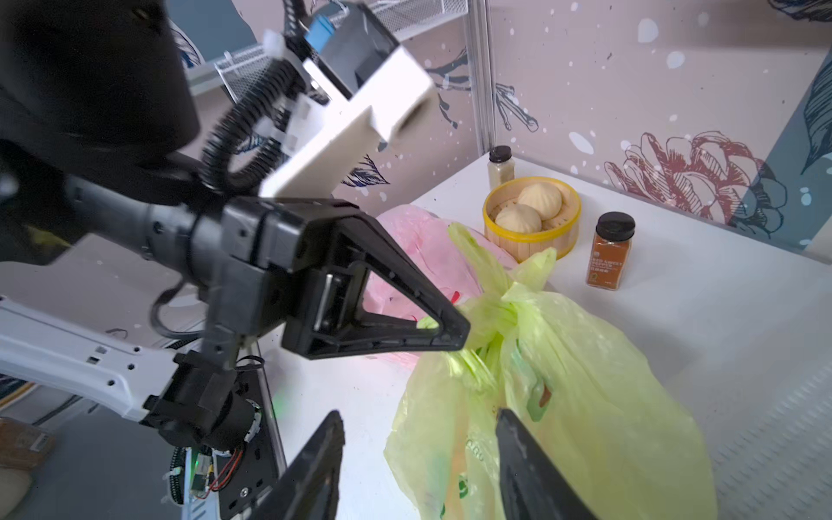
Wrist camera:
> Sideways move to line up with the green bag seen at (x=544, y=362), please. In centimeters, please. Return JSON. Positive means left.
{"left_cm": -6.8}
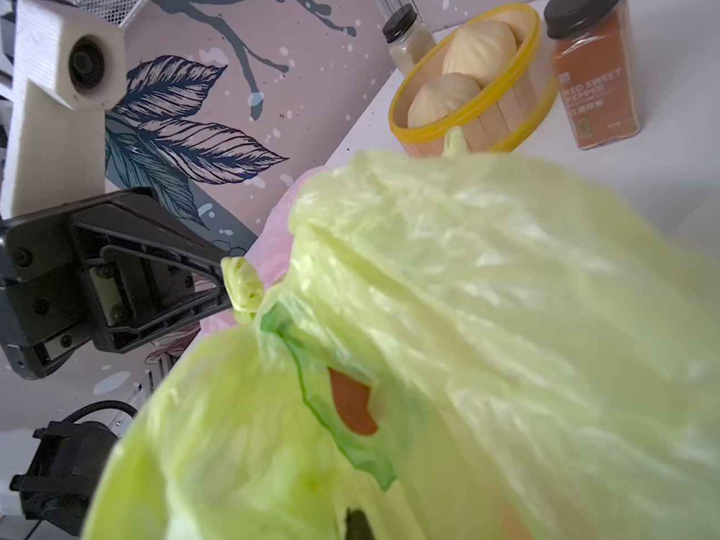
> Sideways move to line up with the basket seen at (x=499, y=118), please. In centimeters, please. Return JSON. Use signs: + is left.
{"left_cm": -15.4}
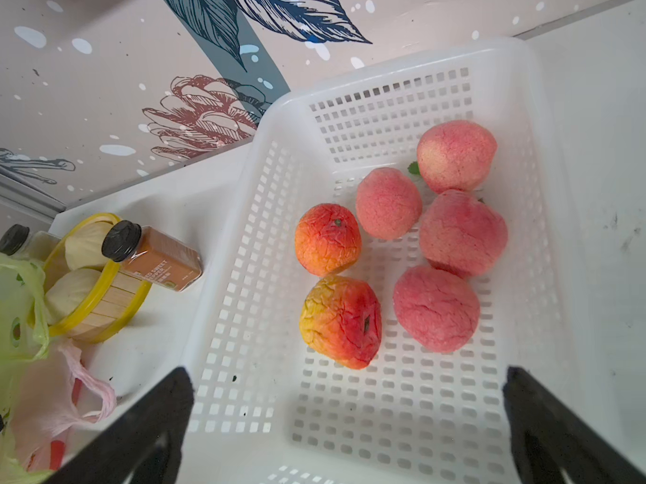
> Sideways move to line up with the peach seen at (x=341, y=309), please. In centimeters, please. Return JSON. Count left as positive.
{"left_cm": 0.4}
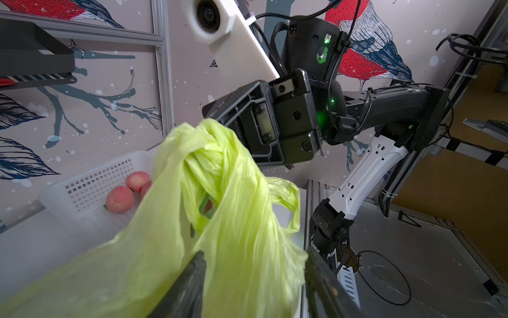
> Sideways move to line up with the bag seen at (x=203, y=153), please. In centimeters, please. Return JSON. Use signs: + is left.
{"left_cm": 2.5}
